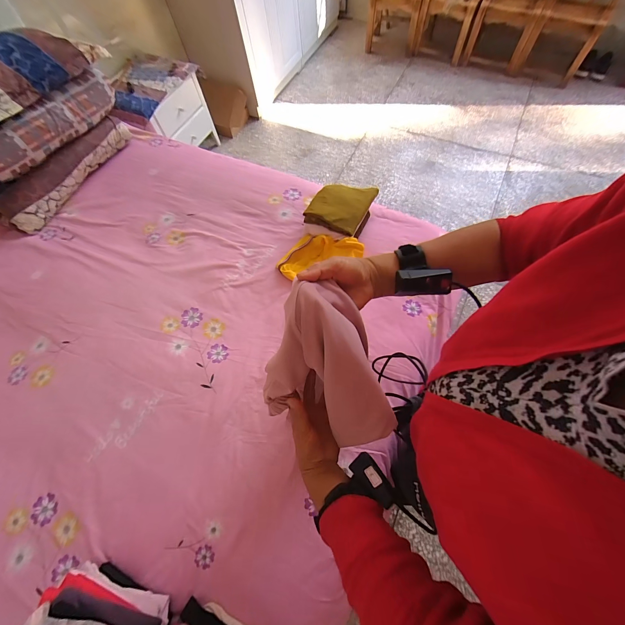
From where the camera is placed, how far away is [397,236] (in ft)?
3.23

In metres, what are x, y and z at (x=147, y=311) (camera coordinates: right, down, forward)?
(-0.532, -0.003, 0.918)

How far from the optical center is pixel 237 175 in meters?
1.14

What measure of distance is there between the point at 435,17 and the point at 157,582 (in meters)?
3.06

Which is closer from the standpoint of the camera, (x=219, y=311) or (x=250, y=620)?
(x=250, y=620)

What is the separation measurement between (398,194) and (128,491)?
6.011ft

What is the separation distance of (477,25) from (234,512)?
9.120ft

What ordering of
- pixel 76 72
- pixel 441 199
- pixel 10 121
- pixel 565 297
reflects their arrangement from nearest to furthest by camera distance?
pixel 565 297, pixel 10 121, pixel 76 72, pixel 441 199

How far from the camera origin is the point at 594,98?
67.24 inches

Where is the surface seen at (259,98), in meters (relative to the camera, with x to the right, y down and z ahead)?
(-0.374, -1.501, 1.992)

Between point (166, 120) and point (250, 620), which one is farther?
point (166, 120)

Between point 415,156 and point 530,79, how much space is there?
2.795 ft

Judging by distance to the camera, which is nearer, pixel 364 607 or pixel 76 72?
pixel 364 607

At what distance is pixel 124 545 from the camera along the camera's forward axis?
2.246 feet

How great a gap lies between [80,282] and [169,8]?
5.538ft

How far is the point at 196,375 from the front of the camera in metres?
0.83

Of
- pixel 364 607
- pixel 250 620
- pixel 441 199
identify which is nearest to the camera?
pixel 364 607

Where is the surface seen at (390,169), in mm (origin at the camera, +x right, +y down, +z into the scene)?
(491, -902, 1798)

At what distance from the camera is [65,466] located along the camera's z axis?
0.75 m

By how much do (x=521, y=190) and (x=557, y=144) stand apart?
18.10 inches

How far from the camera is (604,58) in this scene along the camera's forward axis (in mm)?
1617

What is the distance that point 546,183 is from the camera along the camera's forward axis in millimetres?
1610

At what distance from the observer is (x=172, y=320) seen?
2.978ft
